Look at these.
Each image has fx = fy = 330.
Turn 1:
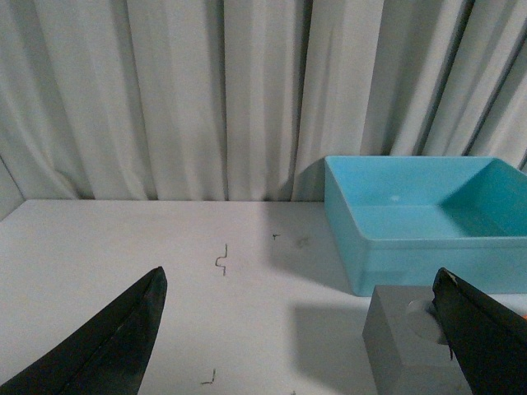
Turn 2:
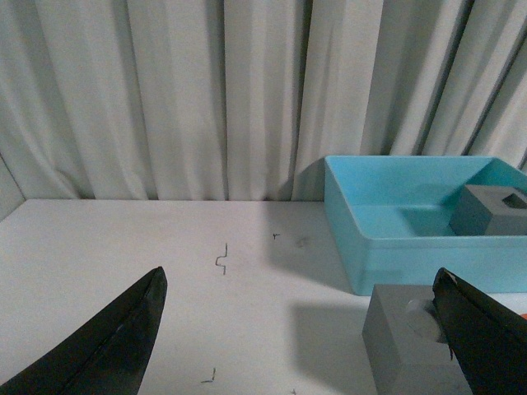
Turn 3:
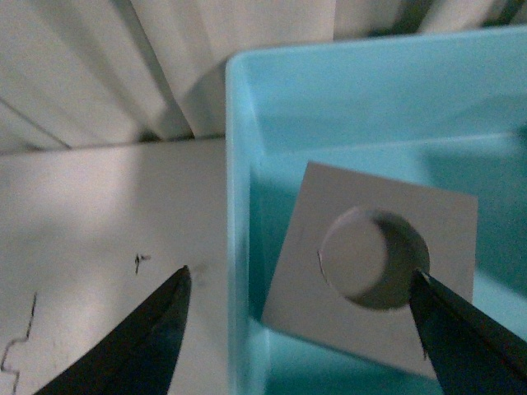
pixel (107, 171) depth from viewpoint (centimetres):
29.4
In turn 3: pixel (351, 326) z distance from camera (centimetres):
14.2
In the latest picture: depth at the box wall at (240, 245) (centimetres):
15.6
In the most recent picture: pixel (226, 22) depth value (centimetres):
17.7
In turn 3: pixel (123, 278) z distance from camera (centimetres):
24.9
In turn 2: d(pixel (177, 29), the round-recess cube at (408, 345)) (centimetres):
47.4
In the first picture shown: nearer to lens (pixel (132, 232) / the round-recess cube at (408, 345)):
round-recess cube at (408, 345)
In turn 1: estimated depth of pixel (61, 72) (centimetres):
48.5
